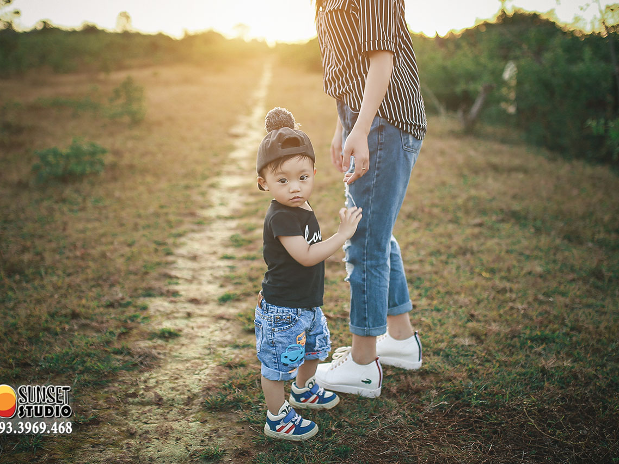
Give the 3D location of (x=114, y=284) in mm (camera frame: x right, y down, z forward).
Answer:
(-1526, 409, 3247)

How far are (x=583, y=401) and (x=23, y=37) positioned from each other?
2433 cm

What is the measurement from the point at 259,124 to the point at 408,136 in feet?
32.1

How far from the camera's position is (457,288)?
3.29 meters

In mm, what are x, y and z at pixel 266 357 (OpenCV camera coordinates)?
(-177, 513, 1703)

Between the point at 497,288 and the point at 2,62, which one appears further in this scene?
the point at 2,62

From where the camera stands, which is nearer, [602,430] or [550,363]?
[602,430]

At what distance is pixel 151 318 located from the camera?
2818mm

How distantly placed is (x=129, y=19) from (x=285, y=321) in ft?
115

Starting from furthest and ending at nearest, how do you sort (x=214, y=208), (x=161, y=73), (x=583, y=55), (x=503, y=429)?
(x=161, y=73) → (x=583, y=55) → (x=214, y=208) → (x=503, y=429)

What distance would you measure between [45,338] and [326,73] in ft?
7.39

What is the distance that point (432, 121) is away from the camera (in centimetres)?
1157

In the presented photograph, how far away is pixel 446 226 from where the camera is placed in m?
4.60

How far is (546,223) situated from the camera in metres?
4.69

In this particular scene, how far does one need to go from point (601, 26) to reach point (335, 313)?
6337mm

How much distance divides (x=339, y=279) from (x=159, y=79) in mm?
18600

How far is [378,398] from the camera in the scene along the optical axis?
2.08 meters

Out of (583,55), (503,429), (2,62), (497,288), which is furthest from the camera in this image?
(2,62)

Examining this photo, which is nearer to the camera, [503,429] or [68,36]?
[503,429]

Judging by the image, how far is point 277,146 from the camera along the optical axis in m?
1.56

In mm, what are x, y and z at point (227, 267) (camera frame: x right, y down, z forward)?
(-721, 312, 3661)

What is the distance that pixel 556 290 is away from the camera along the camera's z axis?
3.26 m

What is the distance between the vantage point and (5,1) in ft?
41.4
